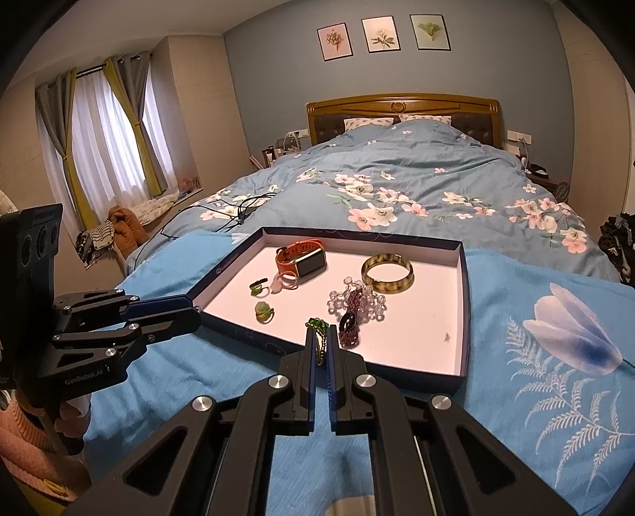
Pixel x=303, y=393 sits 3.0 inches from the camera.
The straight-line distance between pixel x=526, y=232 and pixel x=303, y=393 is 27.7 inches.
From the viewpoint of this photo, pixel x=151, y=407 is 6.9 inches away.
